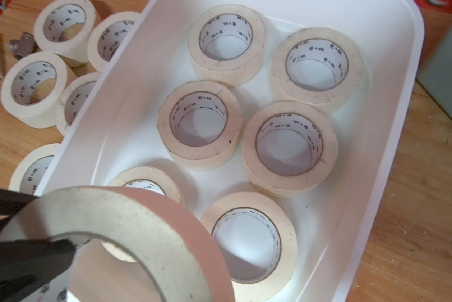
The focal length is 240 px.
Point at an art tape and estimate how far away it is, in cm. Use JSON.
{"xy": [289, 150], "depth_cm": 33.8}
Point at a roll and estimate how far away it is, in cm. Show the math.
Pixel: (229, 63)
Edge pixels: (216, 80), (238, 5)
Apparent span = √((238 − 216)² + (80 − 5)²) = 78 px
Physical span ≈ 12.0 cm
Depth = focal length × physical span ÷ apparent span = 240 × 12.0 ÷ 78 = 36.9 cm
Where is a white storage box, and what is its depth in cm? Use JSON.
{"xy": [112, 141], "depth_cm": 36.0}
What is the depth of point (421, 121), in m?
0.327
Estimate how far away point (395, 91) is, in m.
0.255
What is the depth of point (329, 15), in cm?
34.6
